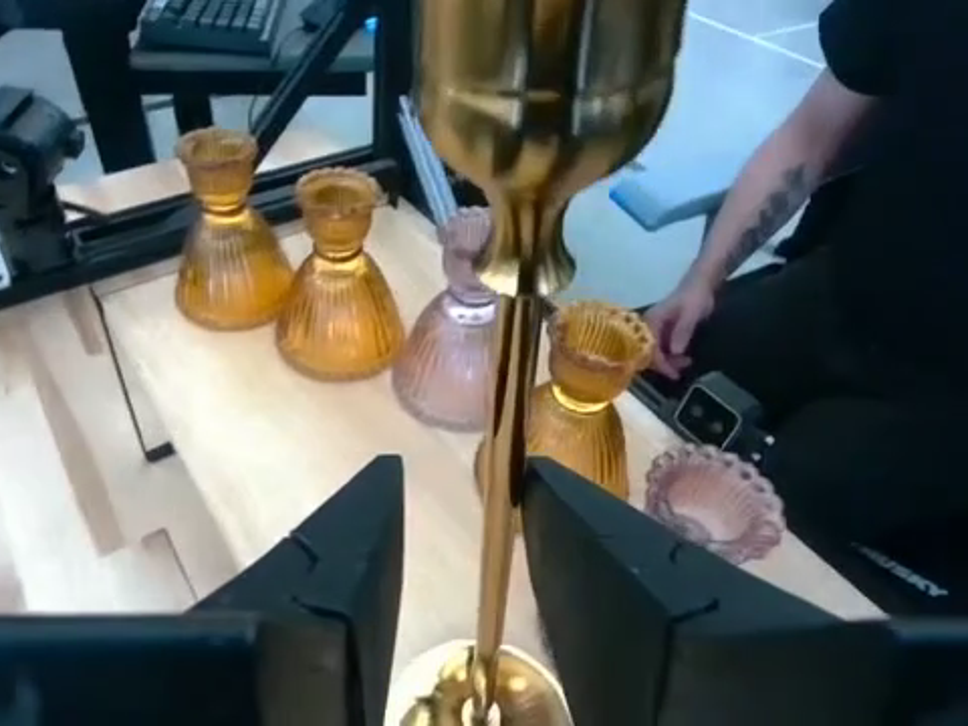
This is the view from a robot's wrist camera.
Can you confirm the amber cup @ <234, 269> lies to the right of the end effector?
A) No
B) Yes
A) No

How much farther forward along the tool axis is the amber cup @ <234, 269> than the fingertips?
A) 5 inches
B) 10 inches
B) 10 inches

Am I supposed to move up or down in my camera frame to point at the gold brass candlestick @ <545, 71>?
A) up
B) down
A) up

